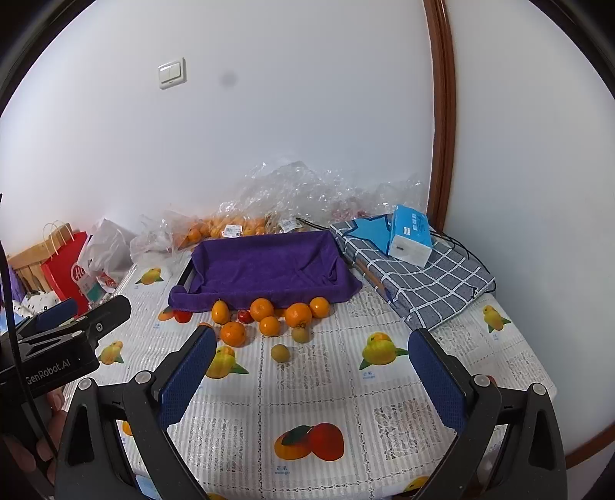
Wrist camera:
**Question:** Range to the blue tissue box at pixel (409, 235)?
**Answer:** around 18.0 inches

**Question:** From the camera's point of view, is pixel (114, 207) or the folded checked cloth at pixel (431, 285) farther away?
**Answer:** pixel (114, 207)

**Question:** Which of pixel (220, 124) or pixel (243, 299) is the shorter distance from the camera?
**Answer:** pixel (243, 299)

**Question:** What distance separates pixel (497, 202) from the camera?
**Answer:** around 18.6 inches

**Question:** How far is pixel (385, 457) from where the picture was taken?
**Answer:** around 7.8 inches

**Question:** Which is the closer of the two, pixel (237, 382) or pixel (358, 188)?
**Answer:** pixel (237, 382)

